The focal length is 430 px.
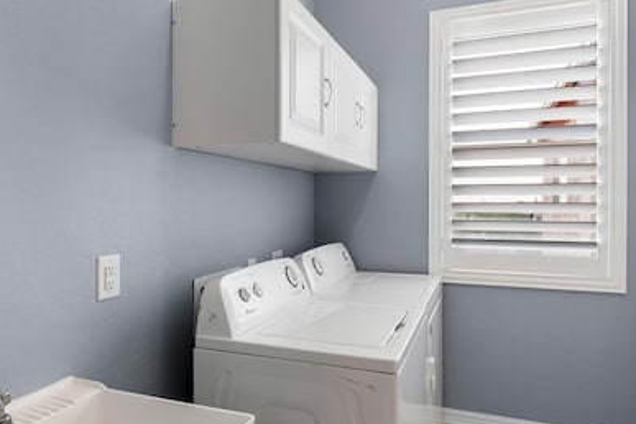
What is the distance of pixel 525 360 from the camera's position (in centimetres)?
237

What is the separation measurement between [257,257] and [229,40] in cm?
100

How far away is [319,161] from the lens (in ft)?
6.77

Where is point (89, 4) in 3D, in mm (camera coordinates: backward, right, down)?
(-1180, -625, -572)

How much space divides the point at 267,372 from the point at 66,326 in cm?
56

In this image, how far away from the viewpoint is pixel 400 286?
7.20 feet

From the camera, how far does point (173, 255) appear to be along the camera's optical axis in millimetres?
1498

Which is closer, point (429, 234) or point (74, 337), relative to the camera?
point (74, 337)

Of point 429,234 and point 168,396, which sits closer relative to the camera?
point 168,396

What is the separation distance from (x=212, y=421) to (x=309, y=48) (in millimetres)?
1199

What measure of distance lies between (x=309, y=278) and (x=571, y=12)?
6.45ft

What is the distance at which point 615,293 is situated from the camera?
2214 mm

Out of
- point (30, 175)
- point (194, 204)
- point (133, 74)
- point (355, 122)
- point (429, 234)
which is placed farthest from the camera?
point (429, 234)

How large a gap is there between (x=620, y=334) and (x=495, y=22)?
179 cm

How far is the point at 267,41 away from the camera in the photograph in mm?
1322

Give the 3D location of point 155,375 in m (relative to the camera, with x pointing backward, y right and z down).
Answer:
(-1.45, -0.53, 0.53)

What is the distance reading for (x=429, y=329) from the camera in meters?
1.91

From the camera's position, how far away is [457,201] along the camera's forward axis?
2.48 m

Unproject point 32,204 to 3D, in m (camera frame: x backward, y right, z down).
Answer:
(-1.05, -0.68, -0.02)

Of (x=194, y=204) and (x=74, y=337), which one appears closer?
(x=74, y=337)

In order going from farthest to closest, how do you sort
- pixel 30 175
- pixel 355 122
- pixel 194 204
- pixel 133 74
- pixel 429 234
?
pixel 429 234 > pixel 355 122 > pixel 194 204 > pixel 133 74 > pixel 30 175

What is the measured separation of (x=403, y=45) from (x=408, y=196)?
0.91 meters

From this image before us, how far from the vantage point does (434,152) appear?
2.49 metres
